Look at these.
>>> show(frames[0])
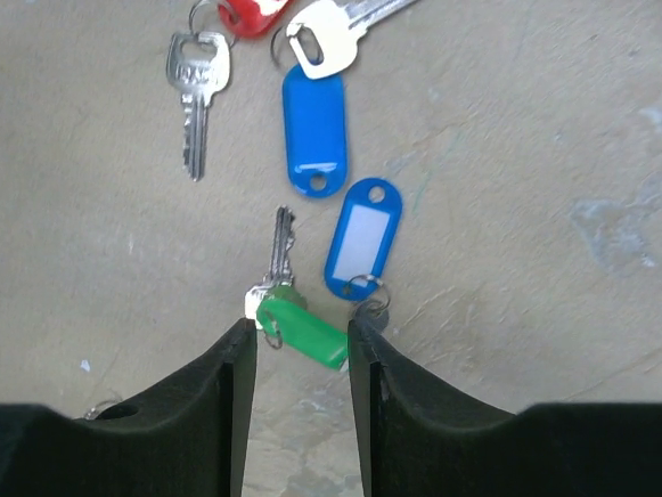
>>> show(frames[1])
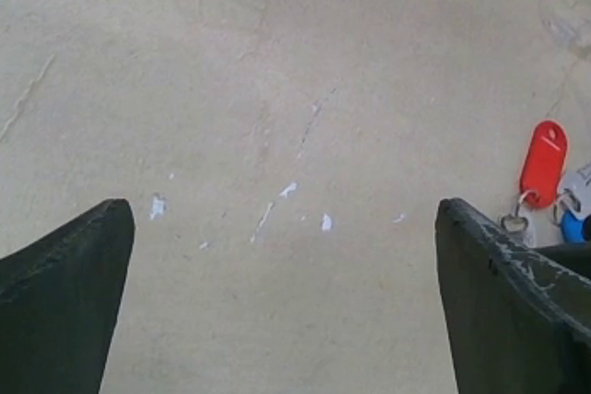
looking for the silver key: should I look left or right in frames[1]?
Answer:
right
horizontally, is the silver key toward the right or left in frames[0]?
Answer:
left
